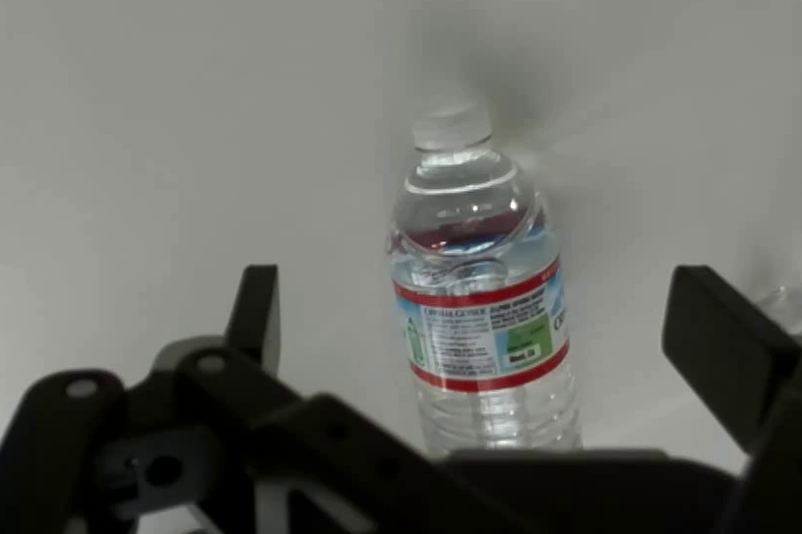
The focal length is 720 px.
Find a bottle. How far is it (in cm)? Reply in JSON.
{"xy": [473, 248], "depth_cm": 25.4}
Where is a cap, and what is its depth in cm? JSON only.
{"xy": [451, 125], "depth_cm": 28.2}
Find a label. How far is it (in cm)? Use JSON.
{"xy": [486, 336], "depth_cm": 25.7}
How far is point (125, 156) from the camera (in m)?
0.313
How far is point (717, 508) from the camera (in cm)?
8.3
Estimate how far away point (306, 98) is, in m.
0.296
